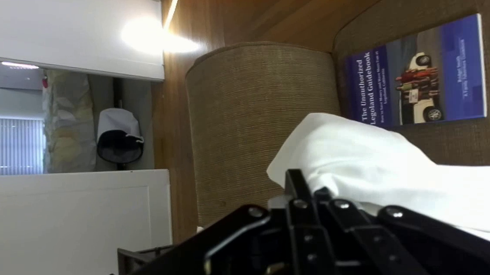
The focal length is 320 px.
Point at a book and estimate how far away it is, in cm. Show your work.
Position in the image: (417, 81)
Edges: (347, 79), (483, 65)
Size in the image = √((483 − 347)² + (79 − 65)²) = 137 px
Actual size ≈ 23.8 cm
Depth = focal length × actual size ÷ size in the image = 320 × 23.8 ÷ 137 = 55.6 cm
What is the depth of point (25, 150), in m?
3.429
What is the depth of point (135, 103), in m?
3.356
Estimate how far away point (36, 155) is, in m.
3.497
